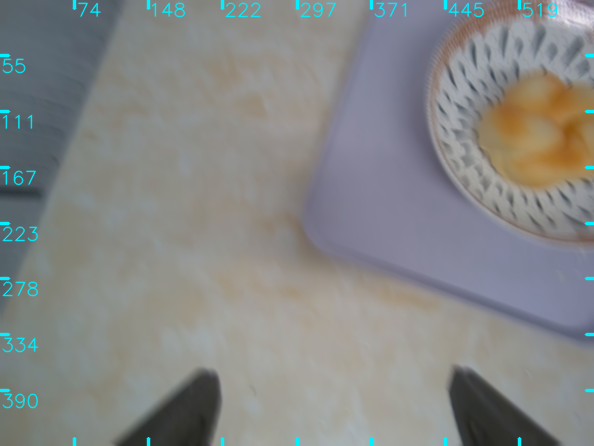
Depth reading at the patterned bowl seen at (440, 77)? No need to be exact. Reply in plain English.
0.19 m from the camera.
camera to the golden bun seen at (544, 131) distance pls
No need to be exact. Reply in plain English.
About 0.16 m.
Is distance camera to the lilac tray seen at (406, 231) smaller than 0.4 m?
Yep.
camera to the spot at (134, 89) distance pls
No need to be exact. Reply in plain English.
Close to 0.25 m.
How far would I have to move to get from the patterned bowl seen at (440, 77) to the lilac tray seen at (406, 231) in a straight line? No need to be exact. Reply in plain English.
The distance is about 0.12 m.
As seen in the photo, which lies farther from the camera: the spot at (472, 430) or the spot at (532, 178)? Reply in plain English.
I think the spot at (532, 178).
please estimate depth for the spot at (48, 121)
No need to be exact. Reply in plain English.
Somewhere near 0.25 m.
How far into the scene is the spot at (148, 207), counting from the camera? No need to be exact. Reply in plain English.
0.23 m, roughly.
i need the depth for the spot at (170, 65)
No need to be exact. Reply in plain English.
I'd estimate 0.26 m.
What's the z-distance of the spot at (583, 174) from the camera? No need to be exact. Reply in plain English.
Its depth is about 0.16 m.
